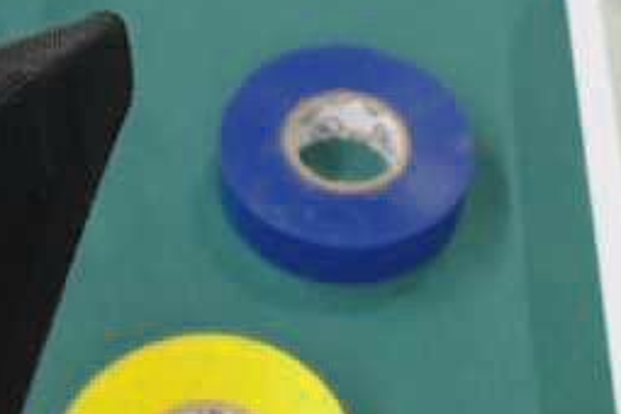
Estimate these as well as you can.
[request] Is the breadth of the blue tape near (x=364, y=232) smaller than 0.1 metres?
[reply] yep
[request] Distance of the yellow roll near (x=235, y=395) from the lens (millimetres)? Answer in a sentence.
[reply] The camera is separated from the yellow roll near (x=235, y=395) by 388 millimetres.
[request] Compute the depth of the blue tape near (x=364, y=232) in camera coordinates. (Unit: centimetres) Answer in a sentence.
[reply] The estimated depth of the blue tape near (x=364, y=232) from the camera is 42.2 centimetres.
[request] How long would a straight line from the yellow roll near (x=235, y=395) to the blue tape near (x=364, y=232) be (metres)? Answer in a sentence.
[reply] A string stretched from the yellow roll near (x=235, y=395) to the blue tape near (x=364, y=232) would measure 0.058 metres.
